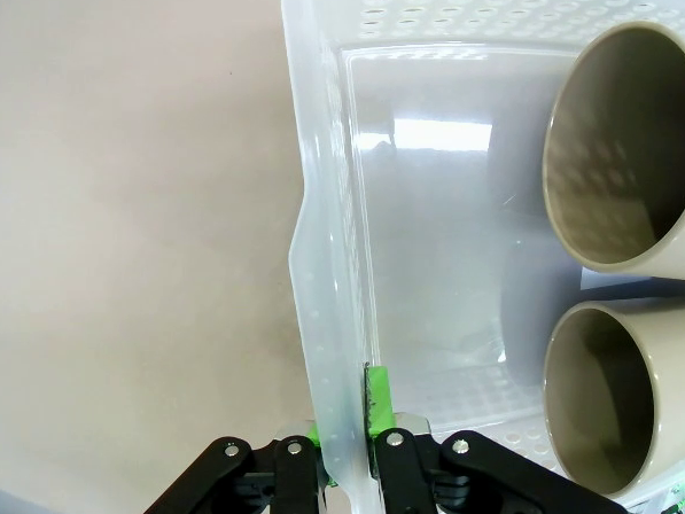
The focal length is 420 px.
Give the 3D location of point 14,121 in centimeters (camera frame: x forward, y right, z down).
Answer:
(17.2, -18.5, -7.7)

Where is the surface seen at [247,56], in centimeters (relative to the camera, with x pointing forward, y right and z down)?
(16.4, -4.1, -8.8)

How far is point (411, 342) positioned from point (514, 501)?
12.3 cm

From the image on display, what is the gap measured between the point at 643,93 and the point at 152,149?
0.708 feet

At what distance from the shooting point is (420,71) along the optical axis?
16.0 cm

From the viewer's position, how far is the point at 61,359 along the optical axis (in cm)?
21.7

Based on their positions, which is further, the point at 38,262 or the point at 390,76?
the point at 38,262

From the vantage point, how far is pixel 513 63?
157 mm

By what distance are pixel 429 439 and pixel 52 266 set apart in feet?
0.713

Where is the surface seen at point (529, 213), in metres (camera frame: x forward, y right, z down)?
(0.182, 0.088, -0.020)

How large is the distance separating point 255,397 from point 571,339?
16.6 centimetres

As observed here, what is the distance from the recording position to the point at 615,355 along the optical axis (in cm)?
16.8

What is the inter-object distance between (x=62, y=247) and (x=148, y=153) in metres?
0.079

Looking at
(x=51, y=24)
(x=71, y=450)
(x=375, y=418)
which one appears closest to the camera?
(x=375, y=418)

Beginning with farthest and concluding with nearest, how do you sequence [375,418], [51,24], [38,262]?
1. [38,262]
2. [51,24]
3. [375,418]

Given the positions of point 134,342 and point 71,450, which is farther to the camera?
point 71,450

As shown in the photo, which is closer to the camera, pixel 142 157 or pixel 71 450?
pixel 142 157

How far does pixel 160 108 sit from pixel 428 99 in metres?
0.121

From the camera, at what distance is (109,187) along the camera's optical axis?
0.183 meters

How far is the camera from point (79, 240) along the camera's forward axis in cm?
19.2

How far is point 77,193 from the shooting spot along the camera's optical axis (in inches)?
7.25

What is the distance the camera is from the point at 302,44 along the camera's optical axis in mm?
93

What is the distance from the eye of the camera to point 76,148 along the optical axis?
0.581 ft
